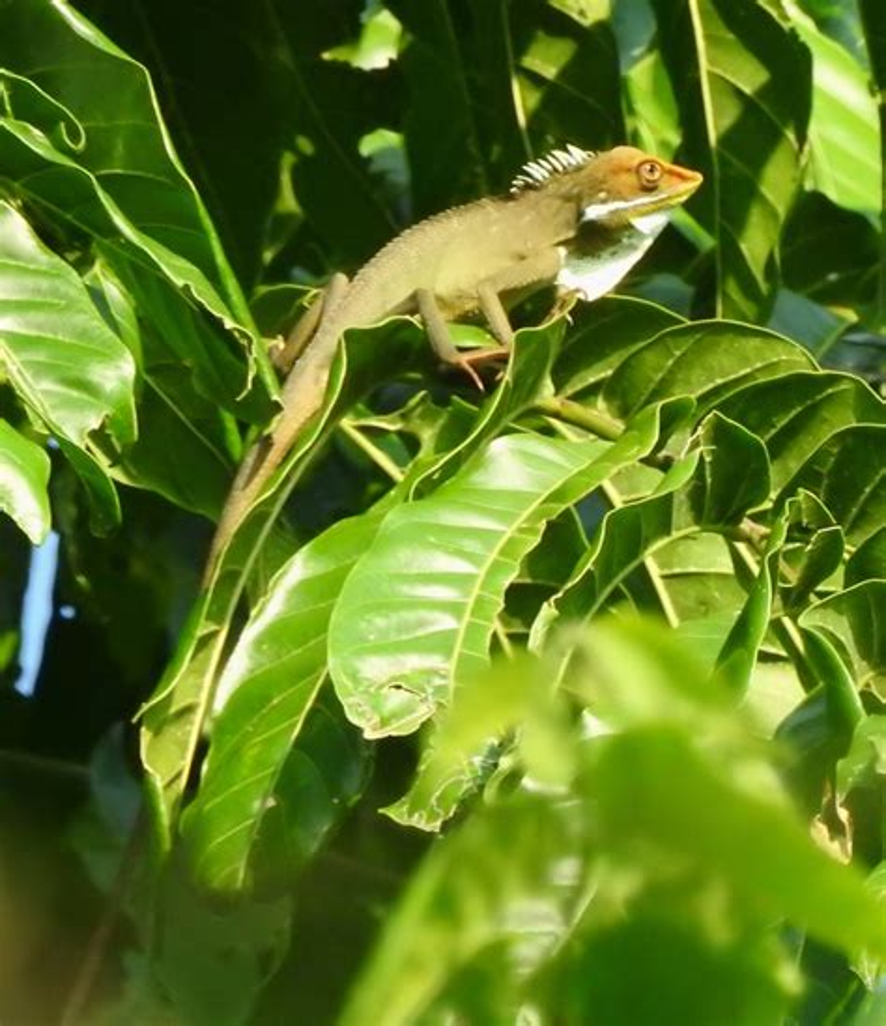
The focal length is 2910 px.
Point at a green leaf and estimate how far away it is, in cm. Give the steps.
Position in the image: (230, 580)
Endpoints: (159, 841), (399, 318)
Apparent size = sqrt((399 - 159)**2 + (841 - 318)**2) = 575 px
True size ~ 12.7 cm
Distance = focal length * true size / apparent size = 2910 * 12.7 / 575 = 64.3 cm
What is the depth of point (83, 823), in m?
0.784
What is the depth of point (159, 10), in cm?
81.6
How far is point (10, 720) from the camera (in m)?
0.805
